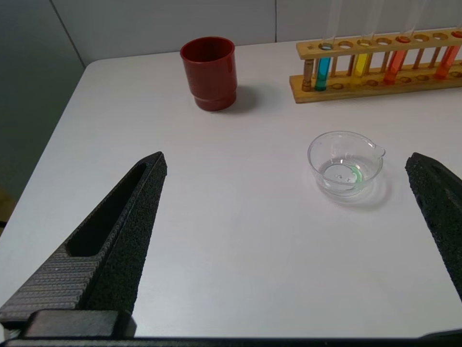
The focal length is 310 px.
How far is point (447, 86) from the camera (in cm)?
51.2
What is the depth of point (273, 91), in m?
0.528
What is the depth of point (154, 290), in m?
0.319
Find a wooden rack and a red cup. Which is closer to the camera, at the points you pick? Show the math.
Wooden rack: pixel (418, 62), depth ≈ 51.7 cm
Red cup: pixel (210, 72), depth ≈ 44.6 cm
Depths: 44.6 < 51.7
Answer: red cup
